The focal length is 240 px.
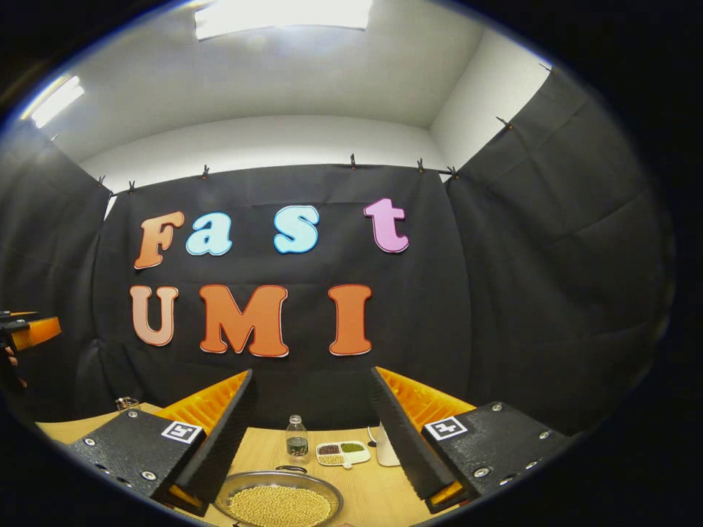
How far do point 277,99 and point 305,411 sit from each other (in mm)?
2677

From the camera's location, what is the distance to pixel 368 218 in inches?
37.77

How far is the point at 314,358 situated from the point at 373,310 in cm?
29.1

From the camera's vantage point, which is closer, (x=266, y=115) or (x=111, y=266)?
(x=111, y=266)

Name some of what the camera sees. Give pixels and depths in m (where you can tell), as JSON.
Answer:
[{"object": "wooden table", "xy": [367, 494]}, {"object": "shallow metal pot", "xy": [278, 503]}, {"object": "glass", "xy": [126, 402]}, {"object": "small bottle", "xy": [296, 439], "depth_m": 0.407}, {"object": "small dark handle", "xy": [291, 468]}]

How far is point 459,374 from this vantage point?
818 millimetres

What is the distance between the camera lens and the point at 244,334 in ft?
2.482

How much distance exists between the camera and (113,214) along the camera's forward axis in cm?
65.0

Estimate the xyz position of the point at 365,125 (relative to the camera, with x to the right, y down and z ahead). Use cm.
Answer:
(20.3, -154.9, 197.4)

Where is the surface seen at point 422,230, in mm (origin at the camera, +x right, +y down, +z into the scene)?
(313, -158, 982)

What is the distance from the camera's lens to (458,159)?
1.811 metres

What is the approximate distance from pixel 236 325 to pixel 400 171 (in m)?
1.076

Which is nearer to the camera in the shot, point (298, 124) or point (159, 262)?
point (159, 262)

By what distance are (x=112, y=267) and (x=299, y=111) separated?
7.420 ft

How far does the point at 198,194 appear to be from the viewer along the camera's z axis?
0.819 m

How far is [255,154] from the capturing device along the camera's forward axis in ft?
5.390

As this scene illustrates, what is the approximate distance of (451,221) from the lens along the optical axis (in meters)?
1.012
